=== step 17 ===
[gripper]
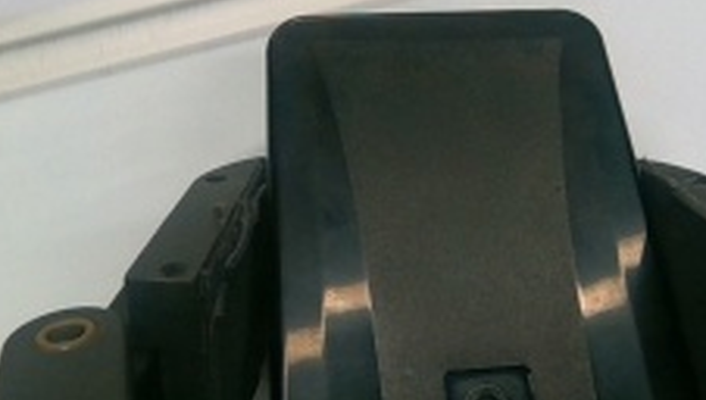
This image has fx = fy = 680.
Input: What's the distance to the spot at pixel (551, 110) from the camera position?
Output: 8.7 cm.
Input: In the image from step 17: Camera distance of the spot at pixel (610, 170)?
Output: 8.3 cm.
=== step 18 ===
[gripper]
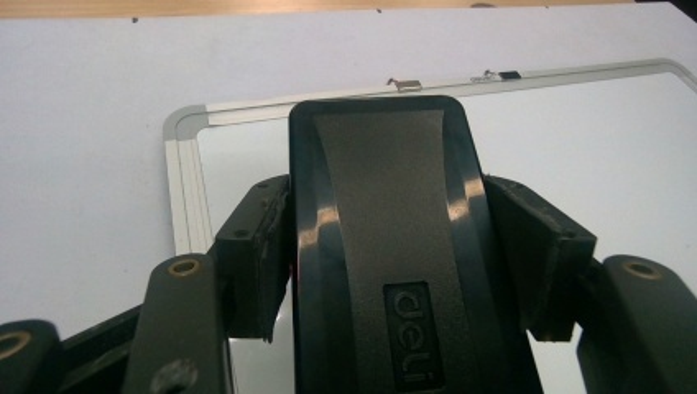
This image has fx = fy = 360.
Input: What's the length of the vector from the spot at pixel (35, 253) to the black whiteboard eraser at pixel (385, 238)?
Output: 18.0 cm.
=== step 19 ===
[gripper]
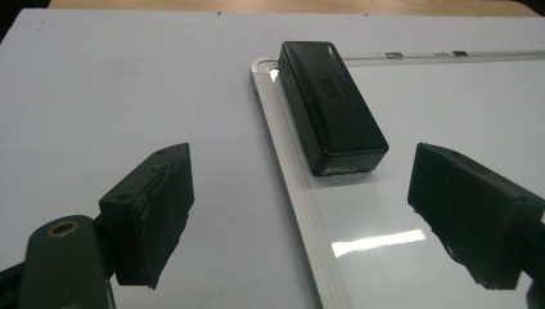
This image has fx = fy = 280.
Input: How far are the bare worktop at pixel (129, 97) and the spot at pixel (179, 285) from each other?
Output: 16.0 cm.
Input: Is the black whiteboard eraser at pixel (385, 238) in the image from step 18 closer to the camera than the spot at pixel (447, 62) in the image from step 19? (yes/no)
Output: Yes.
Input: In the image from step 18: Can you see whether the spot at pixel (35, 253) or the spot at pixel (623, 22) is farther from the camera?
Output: The spot at pixel (623, 22).
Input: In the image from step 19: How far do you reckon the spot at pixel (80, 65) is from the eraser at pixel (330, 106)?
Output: 22.5 cm.
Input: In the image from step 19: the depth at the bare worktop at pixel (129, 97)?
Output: 23.4 cm.
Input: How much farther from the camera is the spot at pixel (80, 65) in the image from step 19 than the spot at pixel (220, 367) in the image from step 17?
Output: 17.9 cm.
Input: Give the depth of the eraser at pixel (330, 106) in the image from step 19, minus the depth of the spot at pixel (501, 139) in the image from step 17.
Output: 11.8 cm.
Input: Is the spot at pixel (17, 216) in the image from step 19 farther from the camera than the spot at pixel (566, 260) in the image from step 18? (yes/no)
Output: Yes.
